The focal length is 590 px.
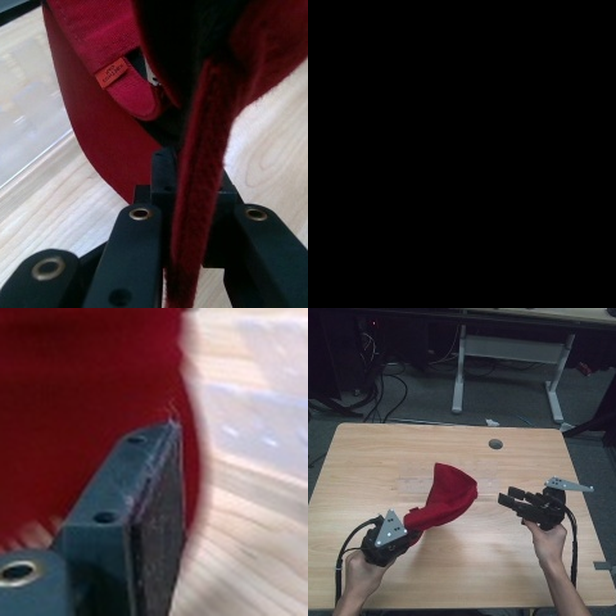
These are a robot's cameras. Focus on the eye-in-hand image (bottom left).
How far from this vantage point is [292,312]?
52.7 cm

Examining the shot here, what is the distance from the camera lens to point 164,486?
94 millimetres

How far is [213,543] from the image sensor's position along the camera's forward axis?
1.178 feet

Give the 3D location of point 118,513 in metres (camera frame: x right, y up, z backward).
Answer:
(-0.004, -0.007, -0.077)

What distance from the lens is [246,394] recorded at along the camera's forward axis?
0.34 meters

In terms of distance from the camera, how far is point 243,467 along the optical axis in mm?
398

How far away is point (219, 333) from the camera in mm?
577

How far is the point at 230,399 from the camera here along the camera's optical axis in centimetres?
35.4

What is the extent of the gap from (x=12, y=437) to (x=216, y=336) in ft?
1.30

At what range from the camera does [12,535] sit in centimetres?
22.6

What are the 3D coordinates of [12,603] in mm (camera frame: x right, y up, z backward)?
(-15, -15, -69)

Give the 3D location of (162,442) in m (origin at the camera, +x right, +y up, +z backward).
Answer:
(0.002, 0.003, -0.098)

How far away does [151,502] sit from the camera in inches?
3.37
